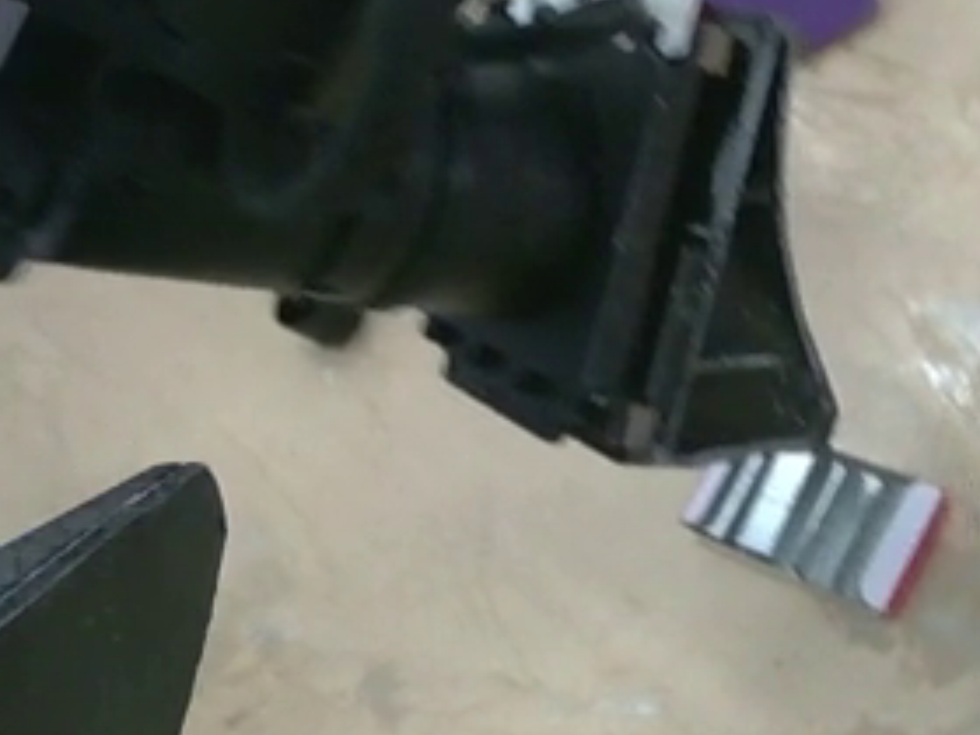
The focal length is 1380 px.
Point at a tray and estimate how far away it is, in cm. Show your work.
Pixel: (820, 526)
Opposite edges: (788, 574), (841, 452)
Apparent size = sqrt((841 - 788)**2 + (574 - 452)**2) = 133 px
Actual size ~ 3.9 cm
Depth = focal length * actual size / apparent size = 1380 * 3.9 / 133 = 40.5 cm
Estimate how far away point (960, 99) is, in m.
0.454
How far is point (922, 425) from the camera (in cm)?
40.5
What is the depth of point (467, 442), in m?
0.485
